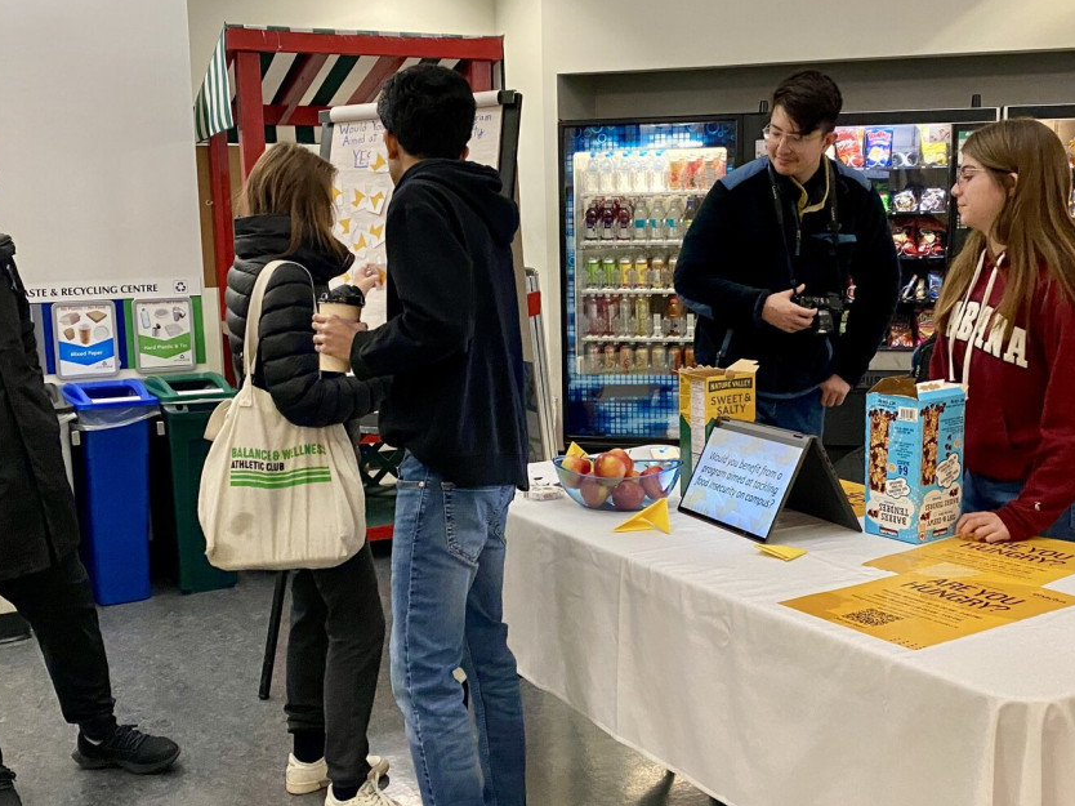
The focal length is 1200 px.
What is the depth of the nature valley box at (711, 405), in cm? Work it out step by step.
Opposite edges: (682, 368), (682, 492)
Actual span ≈ 27.0 cm
Apparent span = 492 - 368 = 124 px
Distance = focal length × actual span / apparent span = 1200 × 27.0 / 124 = 261.3 cm
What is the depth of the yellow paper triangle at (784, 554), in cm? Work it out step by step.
Opposite edges: (756, 546), (805, 554)
Actual span ≈ 9.1 cm
Apparent span = √((805 - 756)² + (554 - 546)²) = 50 px
Distance = focal length × actual span / apparent span = 1200 × 9.1 / 50 = 218.4 cm
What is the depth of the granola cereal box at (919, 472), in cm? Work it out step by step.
Opposite edges: (918, 383), (913, 544)
Actual span ≈ 30.4 cm
Apparent span = √((918 - 913)² + (544 - 383)²) = 161 px
Distance = focal length × actual span / apparent span = 1200 × 30.4 / 161 = 226.6 cm
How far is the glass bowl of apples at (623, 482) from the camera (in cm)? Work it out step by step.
Opposite edges: (555, 472), (678, 475)
Actual span ≈ 26.3 cm
Apparent span = √((678 - 555)² + (475 - 472)²) = 123 px
Distance = focal length × actual span / apparent span = 1200 × 26.3 / 123 = 256.6 cm
